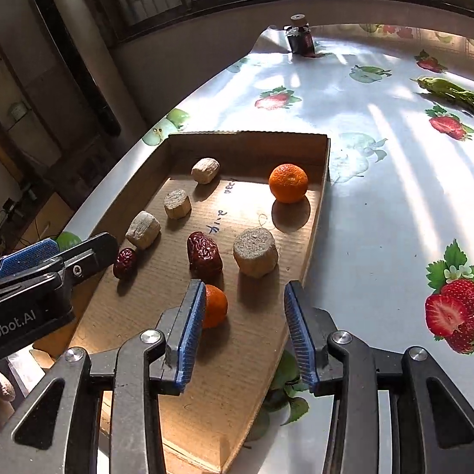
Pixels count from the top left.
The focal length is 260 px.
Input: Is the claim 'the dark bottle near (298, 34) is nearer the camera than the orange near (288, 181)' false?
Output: yes
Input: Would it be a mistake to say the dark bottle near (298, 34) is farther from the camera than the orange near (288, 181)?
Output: no
